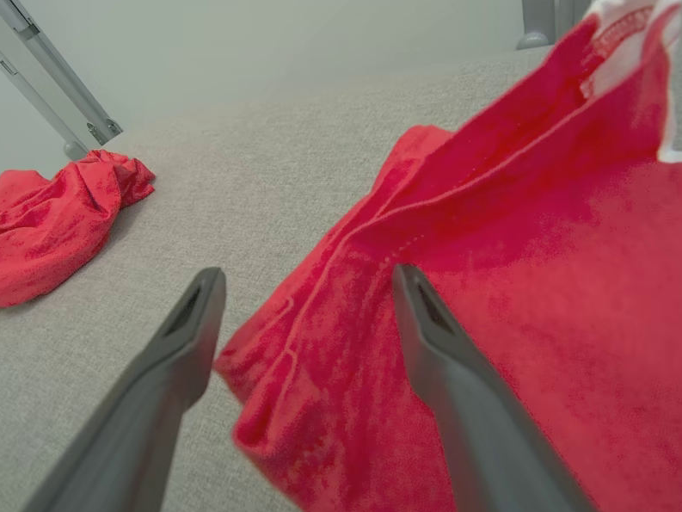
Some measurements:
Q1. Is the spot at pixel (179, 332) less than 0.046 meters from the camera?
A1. nope

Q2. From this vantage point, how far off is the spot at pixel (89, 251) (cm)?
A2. 30.4 centimeters

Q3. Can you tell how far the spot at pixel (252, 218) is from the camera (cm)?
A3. 26.9 centimeters

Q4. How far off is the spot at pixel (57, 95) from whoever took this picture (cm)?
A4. 96.3 centimeters

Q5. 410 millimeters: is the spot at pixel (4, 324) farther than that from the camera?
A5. nope

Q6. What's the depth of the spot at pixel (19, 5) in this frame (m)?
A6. 0.848 meters

